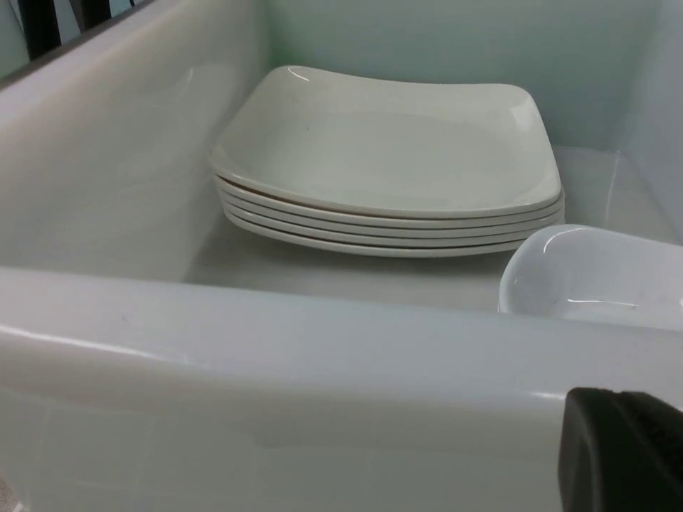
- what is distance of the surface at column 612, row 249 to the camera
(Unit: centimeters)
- Roughly 31.9 centimeters
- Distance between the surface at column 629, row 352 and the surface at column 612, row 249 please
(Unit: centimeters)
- Roughly 19.8 centimeters
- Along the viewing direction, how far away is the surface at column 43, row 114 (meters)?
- Roughly 0.261 meters
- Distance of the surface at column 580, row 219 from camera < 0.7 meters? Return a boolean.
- True
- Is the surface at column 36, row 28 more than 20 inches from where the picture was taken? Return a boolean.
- True
